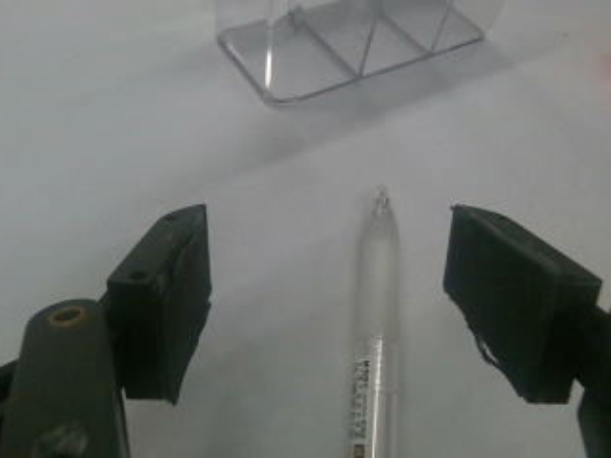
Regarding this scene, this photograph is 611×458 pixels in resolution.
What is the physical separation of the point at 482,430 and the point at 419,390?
0.060 feet

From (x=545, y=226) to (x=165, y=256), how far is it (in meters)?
0.136

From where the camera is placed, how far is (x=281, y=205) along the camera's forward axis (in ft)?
0.467

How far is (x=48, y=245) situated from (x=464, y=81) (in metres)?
0.183

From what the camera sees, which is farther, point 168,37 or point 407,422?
point 168,37

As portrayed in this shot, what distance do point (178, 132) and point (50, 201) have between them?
5.1 centimetres

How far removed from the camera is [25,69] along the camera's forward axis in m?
0.165

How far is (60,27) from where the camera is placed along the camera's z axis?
183 mm

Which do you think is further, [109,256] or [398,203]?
[398,203]

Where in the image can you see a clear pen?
(377, 323)

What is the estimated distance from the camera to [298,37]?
0.152 metres

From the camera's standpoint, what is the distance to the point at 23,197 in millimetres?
132

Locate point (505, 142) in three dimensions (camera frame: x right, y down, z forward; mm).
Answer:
(82, -36, 173)

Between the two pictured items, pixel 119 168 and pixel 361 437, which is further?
pixel 119 168

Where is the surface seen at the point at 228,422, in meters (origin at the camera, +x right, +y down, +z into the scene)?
(-0.020, 0.049, 0.104)

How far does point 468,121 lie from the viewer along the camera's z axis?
0.177 m

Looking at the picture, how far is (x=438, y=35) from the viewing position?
0.622 ft

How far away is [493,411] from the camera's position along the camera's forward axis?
0.374 ft
